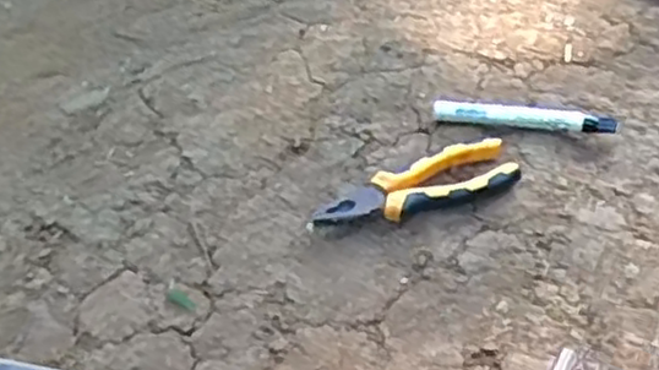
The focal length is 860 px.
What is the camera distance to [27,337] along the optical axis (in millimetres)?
608

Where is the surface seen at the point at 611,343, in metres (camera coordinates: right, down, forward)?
(0.190, 0.107, 0.562)

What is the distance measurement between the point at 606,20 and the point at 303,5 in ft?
0.91

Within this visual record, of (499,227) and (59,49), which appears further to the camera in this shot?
(59,49)

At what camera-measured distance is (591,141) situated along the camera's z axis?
66.6 centimetres

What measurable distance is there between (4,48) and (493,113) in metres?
0.45

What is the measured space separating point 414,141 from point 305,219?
0.369ft

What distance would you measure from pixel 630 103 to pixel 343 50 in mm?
250

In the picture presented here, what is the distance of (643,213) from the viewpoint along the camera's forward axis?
24.46 inches

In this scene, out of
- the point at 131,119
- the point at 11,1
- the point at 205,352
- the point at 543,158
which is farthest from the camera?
the point at 11,1

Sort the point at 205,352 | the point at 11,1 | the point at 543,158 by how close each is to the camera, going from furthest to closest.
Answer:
the point at 11,1 → the point at 543,158 → the point at 205,352

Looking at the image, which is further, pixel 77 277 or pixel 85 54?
pixel 85 54

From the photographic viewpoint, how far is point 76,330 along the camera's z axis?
0.61 meters

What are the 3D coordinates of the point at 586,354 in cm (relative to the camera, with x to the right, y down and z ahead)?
(17.2, 11.4, 56.0)

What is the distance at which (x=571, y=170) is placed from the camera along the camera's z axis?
65.0 centimetres

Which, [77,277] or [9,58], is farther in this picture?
[9,58]

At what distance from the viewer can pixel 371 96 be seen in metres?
0.72

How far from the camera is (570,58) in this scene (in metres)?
0.74

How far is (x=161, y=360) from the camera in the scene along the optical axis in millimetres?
589

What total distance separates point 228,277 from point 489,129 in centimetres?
23.8

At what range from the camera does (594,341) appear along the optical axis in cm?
56.5

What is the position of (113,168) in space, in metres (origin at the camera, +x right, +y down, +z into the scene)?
(-0.172, -0.013, 0.696)

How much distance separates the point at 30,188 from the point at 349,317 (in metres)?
0.29
